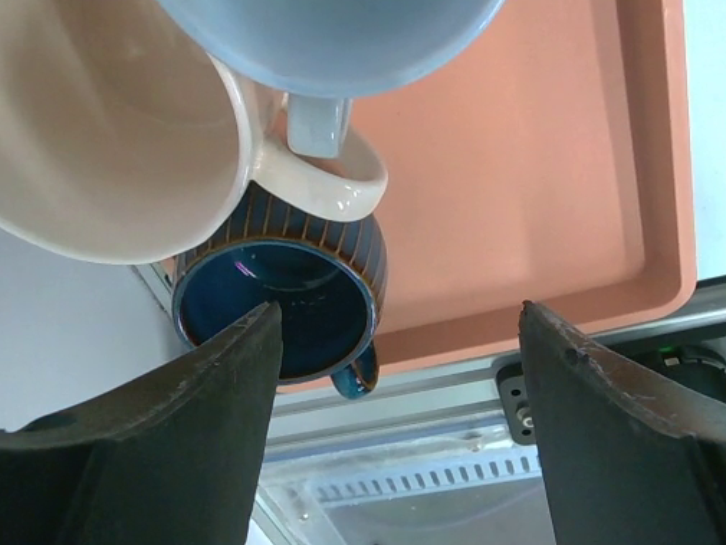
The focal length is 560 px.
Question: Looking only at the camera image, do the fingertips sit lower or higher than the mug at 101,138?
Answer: lower

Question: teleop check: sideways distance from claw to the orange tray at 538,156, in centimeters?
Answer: right: 5.9 cm

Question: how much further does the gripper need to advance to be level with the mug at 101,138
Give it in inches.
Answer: 2.7 in

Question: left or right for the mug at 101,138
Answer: left

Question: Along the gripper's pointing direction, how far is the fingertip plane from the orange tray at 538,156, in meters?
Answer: 0.103 m

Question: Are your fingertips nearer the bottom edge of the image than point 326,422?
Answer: no

